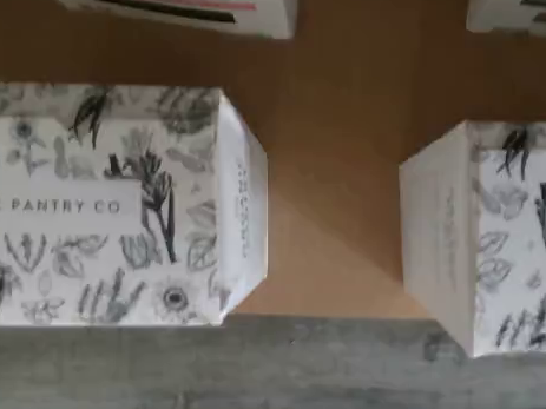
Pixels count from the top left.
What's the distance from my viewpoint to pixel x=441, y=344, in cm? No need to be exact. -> 44
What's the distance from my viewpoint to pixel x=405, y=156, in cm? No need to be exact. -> 37
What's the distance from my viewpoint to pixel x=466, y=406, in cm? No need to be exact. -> 43
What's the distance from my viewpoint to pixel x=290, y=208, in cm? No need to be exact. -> 37
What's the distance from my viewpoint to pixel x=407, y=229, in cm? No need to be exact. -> 33
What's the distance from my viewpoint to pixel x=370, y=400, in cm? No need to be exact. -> 44
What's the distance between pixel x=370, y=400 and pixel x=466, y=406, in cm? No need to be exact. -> 6
